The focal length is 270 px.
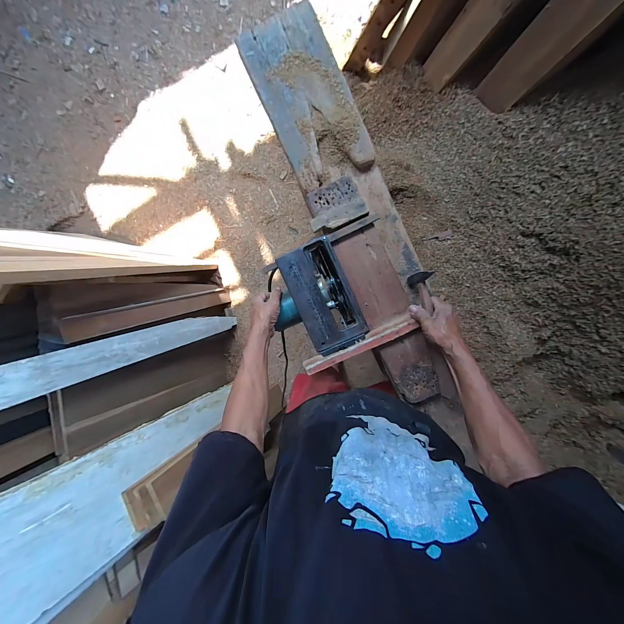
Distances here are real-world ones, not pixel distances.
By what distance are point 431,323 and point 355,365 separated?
0.865m

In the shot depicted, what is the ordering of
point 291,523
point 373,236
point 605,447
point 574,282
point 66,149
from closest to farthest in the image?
1. point 291,523
2. point 373,236
3. point 574,282
4. point 605,447
5. point 66,149

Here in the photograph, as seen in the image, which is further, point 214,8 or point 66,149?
point 66,149

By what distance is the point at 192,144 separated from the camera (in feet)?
4.642

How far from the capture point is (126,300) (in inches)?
39.69

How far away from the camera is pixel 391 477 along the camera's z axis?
304mm

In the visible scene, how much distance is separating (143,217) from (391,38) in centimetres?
147.1

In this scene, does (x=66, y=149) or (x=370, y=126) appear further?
(x=66, y=149)

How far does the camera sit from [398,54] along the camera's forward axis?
104.1 centimetres

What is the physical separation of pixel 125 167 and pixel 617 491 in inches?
101.68

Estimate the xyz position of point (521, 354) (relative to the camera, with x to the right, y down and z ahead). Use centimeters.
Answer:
(70.9, 14.4, 91.1)

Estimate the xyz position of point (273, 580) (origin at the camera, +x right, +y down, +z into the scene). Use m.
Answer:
(-0.029, 0.198, 0.198)

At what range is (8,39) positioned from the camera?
1.571 metres

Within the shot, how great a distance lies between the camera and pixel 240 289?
1401 millimetres

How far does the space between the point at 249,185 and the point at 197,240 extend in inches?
15.50

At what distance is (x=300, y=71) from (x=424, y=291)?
0.561 meters

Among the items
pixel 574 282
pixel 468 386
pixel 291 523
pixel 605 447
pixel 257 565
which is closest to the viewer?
pixel 257 565

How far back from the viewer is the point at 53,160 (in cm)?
154.4

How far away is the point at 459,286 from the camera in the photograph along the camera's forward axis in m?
0.928

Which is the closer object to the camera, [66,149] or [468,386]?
[468,386]

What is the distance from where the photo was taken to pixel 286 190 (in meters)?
1.373

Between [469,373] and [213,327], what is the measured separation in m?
1.052

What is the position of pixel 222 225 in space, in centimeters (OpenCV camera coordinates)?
(-47.1, -45.2, 140.9)
